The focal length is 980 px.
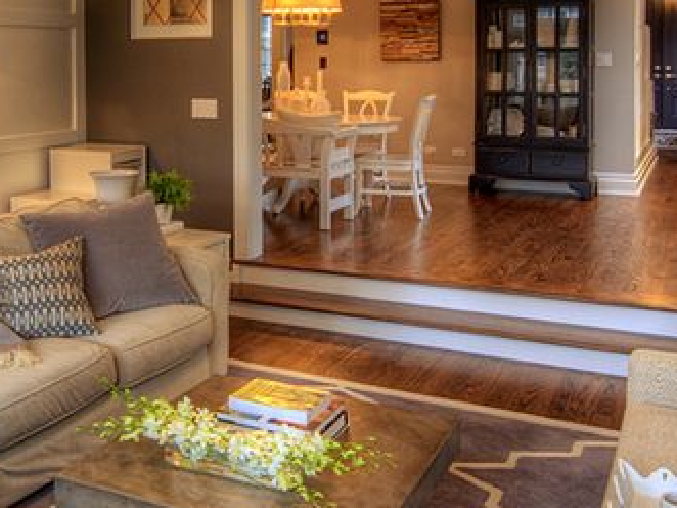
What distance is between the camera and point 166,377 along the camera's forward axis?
12.6 ft

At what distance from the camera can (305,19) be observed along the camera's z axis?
791 cm

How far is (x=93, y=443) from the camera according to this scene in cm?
304

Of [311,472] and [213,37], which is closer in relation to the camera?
[311,472]

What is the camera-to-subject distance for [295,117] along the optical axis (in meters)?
7.32

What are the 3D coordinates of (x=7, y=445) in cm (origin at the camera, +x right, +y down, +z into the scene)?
(-101, 59, 293)

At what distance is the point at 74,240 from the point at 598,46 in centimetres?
711

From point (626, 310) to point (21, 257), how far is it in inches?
120

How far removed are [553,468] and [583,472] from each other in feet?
0.34

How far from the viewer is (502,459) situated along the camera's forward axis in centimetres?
370

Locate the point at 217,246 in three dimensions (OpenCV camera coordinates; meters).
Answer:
(-0.56, -0.03, 4.51)

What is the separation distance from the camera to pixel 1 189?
561cm

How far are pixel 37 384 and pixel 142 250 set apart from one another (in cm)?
101

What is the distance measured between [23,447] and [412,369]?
7.43ft

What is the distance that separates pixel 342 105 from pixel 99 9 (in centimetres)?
456

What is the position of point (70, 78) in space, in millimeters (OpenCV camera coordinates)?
(-1717, -1121, 6129)

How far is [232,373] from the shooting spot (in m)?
4.61

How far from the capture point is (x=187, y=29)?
5913 mm

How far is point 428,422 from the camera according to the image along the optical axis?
305 cm

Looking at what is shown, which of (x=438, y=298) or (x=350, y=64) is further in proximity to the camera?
(x=350, y=64)

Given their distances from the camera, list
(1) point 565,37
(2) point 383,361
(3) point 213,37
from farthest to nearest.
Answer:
(1) point 565,37 > (3) point 213,37 > (2) point 383,361

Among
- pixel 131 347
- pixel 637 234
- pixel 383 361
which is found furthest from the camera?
pixel 637 234
